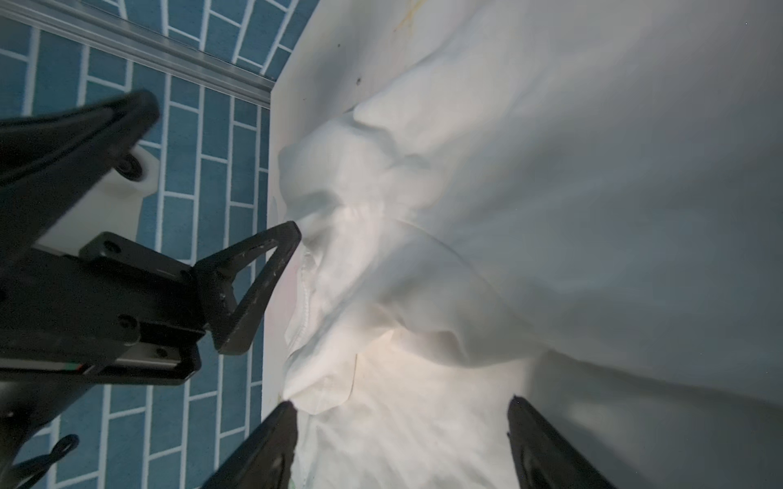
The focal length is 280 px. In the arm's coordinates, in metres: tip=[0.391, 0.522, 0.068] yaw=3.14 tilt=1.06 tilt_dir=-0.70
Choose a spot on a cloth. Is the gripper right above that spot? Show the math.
Cloth: at (534, 209)
Where the gripper would land: (477, 385)
Error right in the picture ≈ 0.031 m
Error up in the picture ≈ 0.066 m
Picture right, in the arm's axes = (cos(yaw), sin(yaw)) = (cos(3.14), sin(3.14)) = (-1.000, 0.002)
Picture up, in the arm's axes = (-sin(yaw), cos(yaw)) = (-0.002, -1.000)
Move = error right × picture right + error up × picture up = 0.031 × (-1.000, 0.002) + 0.066 × (-0.002, -1.000) = (-0.031, -0.066) m
New position = tip + move = (0.391, 0.522) + (-0.031, -0.066) = (0.360, 0.456) m
Distance to move = √((-0.031)² + (-0.066)²) = 0.073 m
Lined up (within 0.02 m)? 0.073 ≥ 0.02, so no
